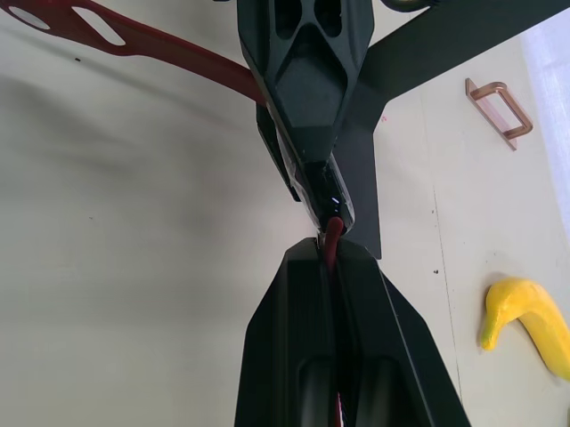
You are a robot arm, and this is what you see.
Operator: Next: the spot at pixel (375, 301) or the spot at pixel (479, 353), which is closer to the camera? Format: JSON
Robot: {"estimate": "spot at pixel (375, 301)"}
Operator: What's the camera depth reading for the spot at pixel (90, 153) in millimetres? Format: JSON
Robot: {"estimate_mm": 147}
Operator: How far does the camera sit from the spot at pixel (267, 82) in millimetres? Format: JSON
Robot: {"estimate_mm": 75}
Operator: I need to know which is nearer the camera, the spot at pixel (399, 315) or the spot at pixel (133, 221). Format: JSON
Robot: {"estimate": "spot at pixel (399, 315)"}
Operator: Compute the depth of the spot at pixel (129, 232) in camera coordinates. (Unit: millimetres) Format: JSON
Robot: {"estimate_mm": 150}
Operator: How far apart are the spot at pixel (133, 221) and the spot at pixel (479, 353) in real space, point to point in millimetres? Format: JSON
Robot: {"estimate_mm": 314}
